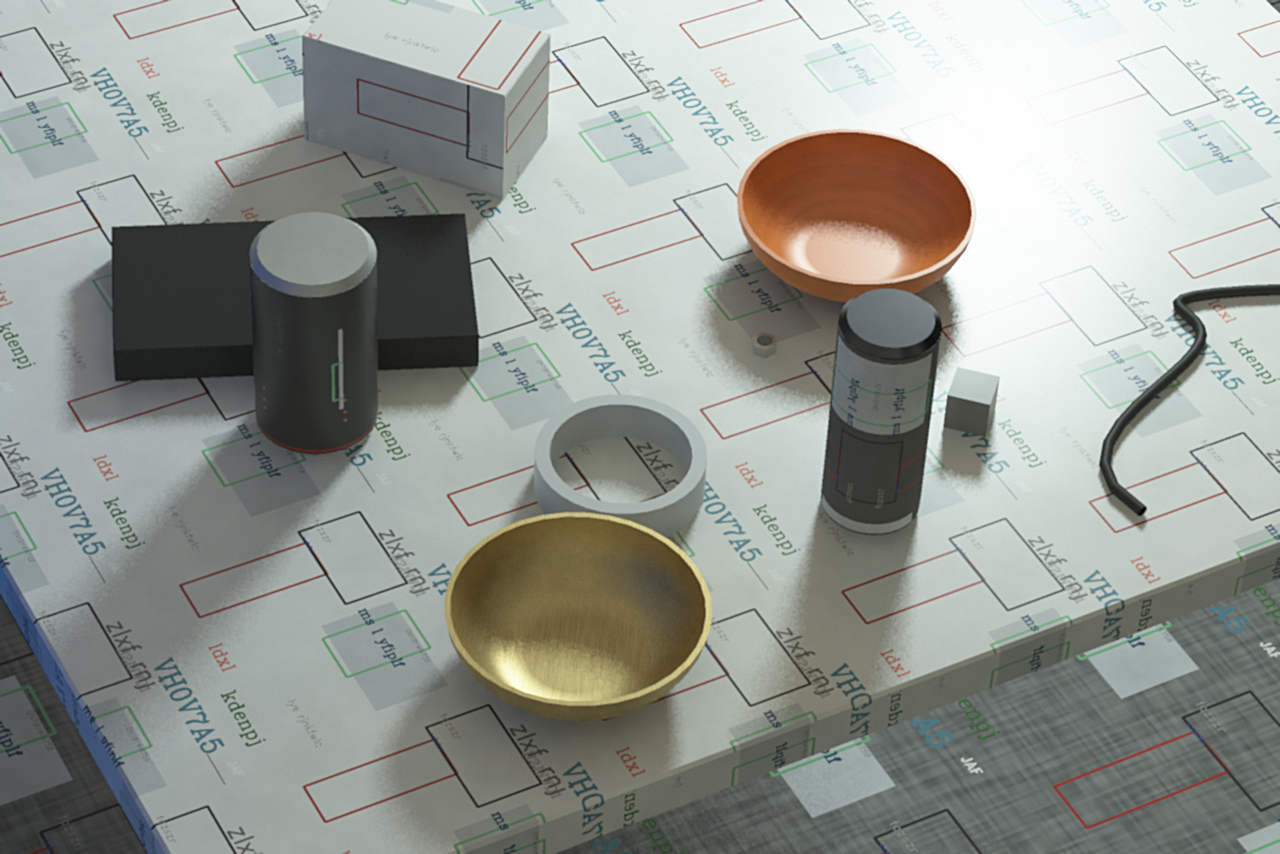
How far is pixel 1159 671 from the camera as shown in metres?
3.169

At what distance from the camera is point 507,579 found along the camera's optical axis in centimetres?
200.2

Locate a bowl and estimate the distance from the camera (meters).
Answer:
(577, 615), 2.003 meters

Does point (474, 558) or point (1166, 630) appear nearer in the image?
point (474, 558)

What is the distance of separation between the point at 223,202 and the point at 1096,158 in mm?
513

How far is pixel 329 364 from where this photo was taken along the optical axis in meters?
2.038

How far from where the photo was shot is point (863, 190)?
7.382ft

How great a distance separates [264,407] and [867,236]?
379mm

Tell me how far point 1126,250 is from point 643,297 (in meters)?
0.283

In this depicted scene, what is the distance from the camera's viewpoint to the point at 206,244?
85.55 inches

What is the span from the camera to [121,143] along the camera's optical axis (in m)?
2.271

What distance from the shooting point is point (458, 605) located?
1.972m

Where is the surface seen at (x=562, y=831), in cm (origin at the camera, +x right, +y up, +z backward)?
(-3.8, -20.0, -192.0)

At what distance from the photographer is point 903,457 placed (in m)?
2.020

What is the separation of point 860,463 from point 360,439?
0.896ft

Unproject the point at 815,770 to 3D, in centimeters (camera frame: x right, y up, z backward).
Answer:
(13.9, -27.1, -307.6)

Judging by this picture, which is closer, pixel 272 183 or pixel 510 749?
pixel 510 749
